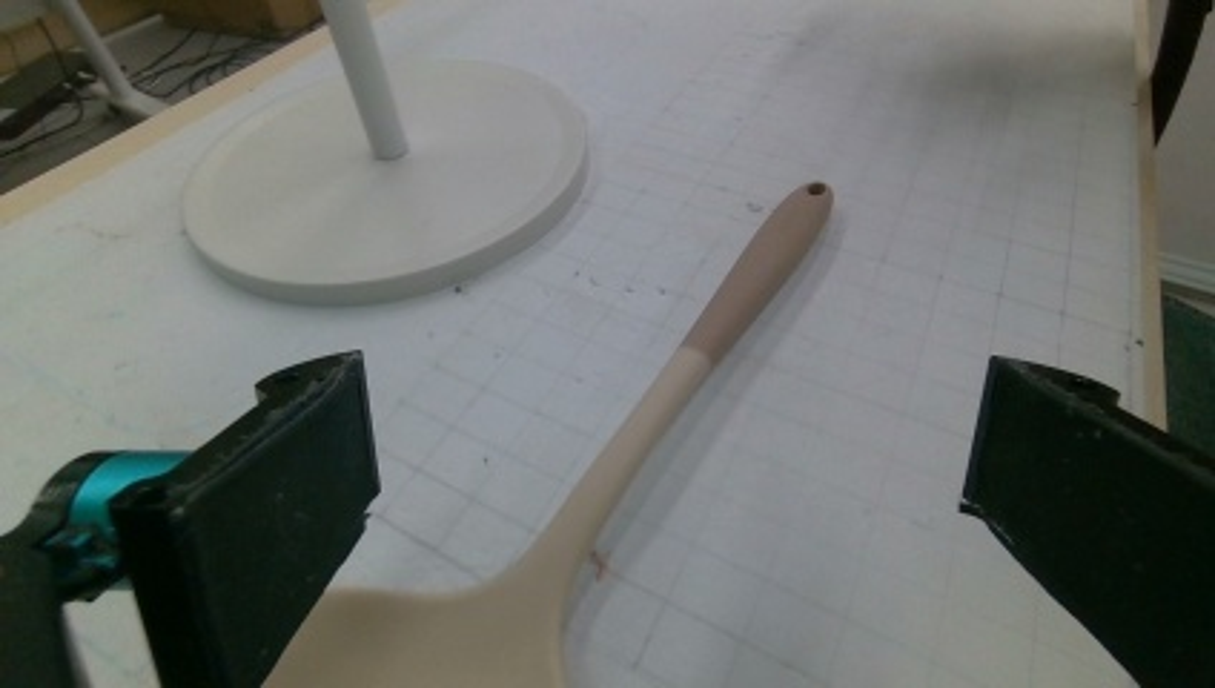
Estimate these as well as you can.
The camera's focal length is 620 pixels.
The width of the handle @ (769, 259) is 2.0cm.
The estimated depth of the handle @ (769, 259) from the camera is 25.9cm.
